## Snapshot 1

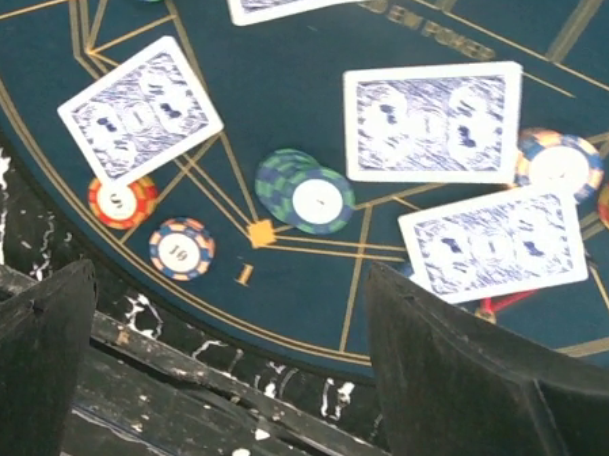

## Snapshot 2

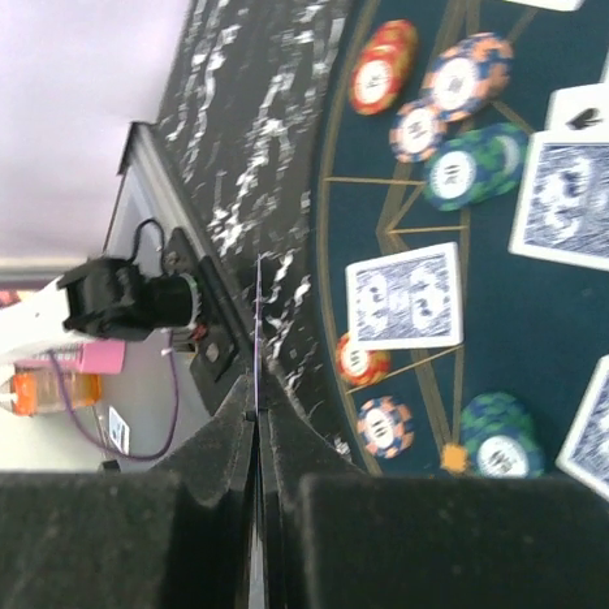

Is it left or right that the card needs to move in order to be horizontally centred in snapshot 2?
left
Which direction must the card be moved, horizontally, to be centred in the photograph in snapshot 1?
right
